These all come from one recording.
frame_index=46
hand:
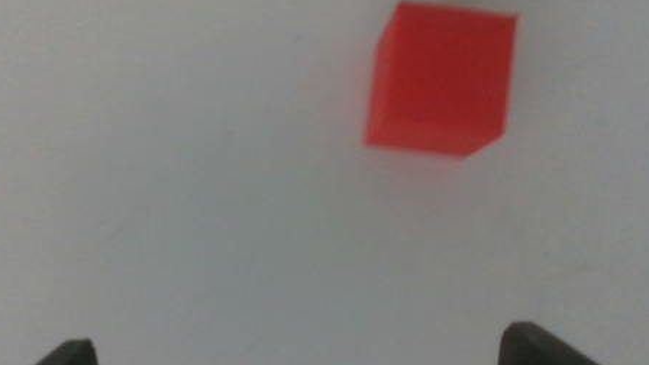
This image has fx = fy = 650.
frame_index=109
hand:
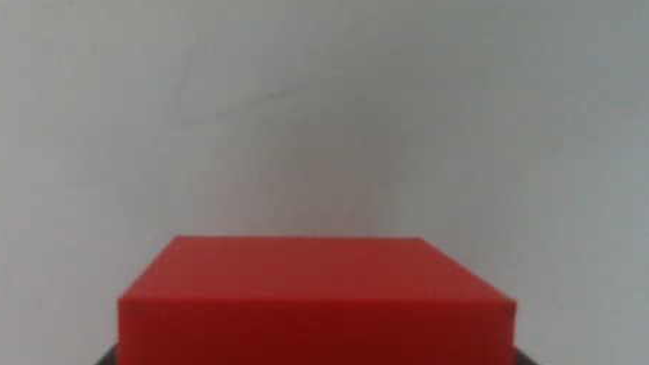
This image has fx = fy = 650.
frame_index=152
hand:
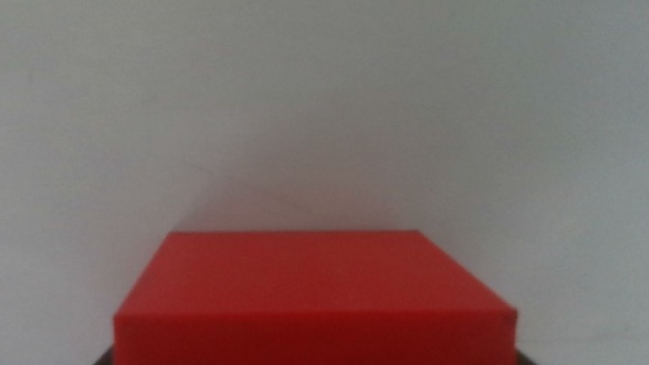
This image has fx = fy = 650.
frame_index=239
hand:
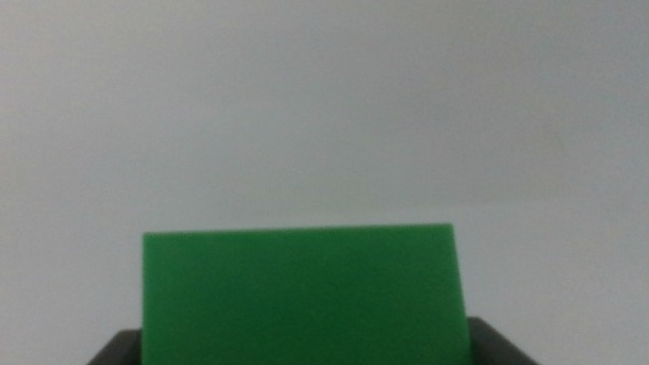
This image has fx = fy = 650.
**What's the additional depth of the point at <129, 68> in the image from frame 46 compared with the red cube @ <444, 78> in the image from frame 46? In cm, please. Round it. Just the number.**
4

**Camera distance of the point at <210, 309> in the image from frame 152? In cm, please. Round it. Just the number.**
8

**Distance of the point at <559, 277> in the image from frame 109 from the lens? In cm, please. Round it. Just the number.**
17

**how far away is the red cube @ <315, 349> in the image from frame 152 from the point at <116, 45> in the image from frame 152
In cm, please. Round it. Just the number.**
7

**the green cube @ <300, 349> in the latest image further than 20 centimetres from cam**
no

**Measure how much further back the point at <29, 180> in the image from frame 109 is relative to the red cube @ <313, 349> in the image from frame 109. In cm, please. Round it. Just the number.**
7

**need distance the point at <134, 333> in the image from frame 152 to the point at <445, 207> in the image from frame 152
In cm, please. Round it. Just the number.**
8

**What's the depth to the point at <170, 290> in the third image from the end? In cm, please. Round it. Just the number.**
9

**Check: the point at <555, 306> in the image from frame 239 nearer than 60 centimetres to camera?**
yes

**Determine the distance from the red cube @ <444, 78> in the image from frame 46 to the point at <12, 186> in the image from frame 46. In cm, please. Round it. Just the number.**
20

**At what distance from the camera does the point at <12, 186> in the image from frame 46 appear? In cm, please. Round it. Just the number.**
30

